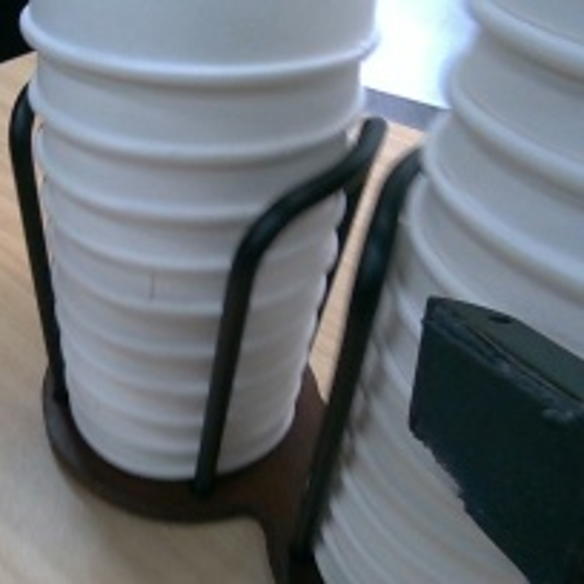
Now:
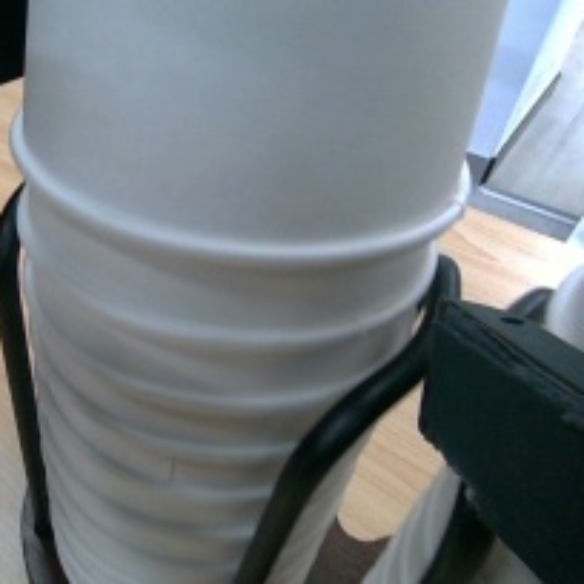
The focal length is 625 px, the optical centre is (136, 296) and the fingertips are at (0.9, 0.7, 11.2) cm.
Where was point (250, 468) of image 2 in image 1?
[211, 279]
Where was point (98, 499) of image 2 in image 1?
[100, 344]
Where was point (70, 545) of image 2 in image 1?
[80, 393]
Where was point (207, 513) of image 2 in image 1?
[181, 329]
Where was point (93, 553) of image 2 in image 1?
[98, 390]
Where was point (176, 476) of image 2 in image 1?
[155, 289]
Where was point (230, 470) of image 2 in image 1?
[196, 278]
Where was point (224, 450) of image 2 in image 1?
[189, 261]
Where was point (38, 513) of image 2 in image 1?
[56, 382]
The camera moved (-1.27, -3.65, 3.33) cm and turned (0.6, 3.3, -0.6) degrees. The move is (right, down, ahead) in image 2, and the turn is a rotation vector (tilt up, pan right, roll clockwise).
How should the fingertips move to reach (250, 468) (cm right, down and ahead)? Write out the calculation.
Match in image 1: (211, 279)
Lens distortion: small
Corrected for the turn = (211, 279) rotated by (-0.6, -3.3, 0.6) degrees = (175, 286)
Disparity in y = 286 - 468 = -182 px
Pixels from centre = 286 - 296 = -10 px
Depth = (focal length × move down - pixels from centre × move ahead) / disparity = (625 × (-3.65) - (-10) × 3.33) / (-182) = (-2281.25 - (-33.3)) / (-182) = -2247.95 / (-182) = 12.4 cm
Right of the camera = (x - centre x) × depth / focal length = (250 - 136) × 12.4 / 625 = 2.3 cm
Down from the camera = (y - centre y) × depth / focal length = (468 - 296) × 12.4 / 625 = 3.4 cm
Offset = (right, down, depth) - fingertips = (2.3, 3.4, 12.4) - (0.9, 0.7, 11.2) = (1.4, 2.7, 1.2) cm
If I closed now, would that point be between the fingertips? no
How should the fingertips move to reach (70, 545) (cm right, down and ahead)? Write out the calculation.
Match in image 1: (80, 393)
Lens distortion: small
Corrected for the turn = (80, 393) rotated by (-0.6, -3.3, 0.6) degrees = (42, 400)
Disparity in y = 400 - 545 = -145 px
Pixels from centre = 400 - 296 = 104 px
Depth = (focal length × move down - pixels from centre × move ahead) / disparity = (625 × (-3.65) - 104 × 3.33) / (-145) = (-2281.25 - 346.32) / (-145) = -2627.57 / (-145) = 18.1 cm
Right of the camera = (x - centre x) × depth / focal length = (70 - 136) × 18.1 / 625 = -1.9 cm
Down from the camera = (y - centre y) × depth / focal length = (545 - 296) × 18.1 / 625 = 7.2 cm
Offset = (right, down, depth) - fingertips = (-1.9, 7.2, 18.1) - (0.9, 0.7, 11.2) = (-2.8, 6.5, 6.9) cm
If I closed now, would that point be between the fingertips? no
